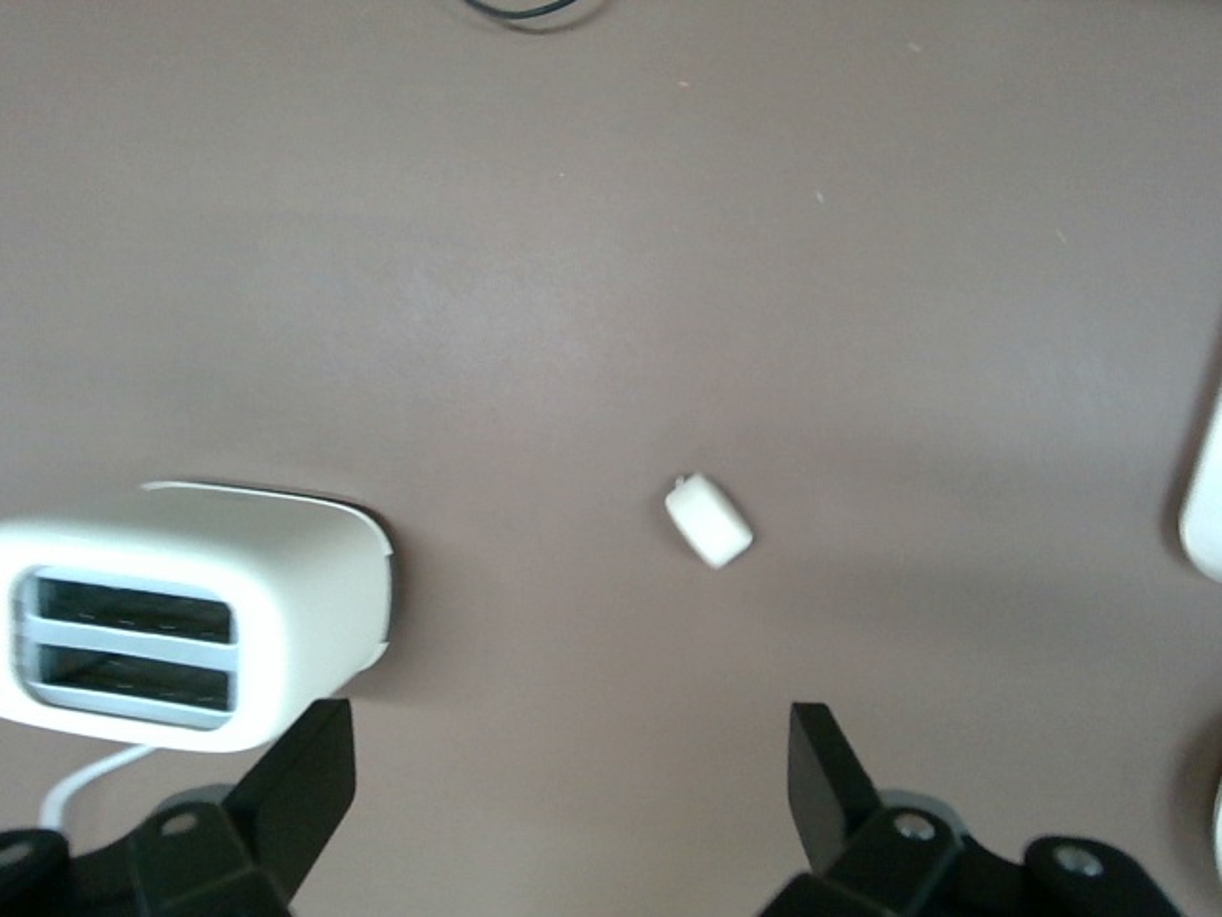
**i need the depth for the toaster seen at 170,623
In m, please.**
I'd estimate 0.448 meters.

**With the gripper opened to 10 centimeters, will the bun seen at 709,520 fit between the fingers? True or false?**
true

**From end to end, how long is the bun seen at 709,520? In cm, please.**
Best guess, 7.0 centimeters.

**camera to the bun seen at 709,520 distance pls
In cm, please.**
It's roughly 52.3 centimeters from the lens.

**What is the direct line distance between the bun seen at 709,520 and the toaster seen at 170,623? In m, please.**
It comes to 0.351 meters.

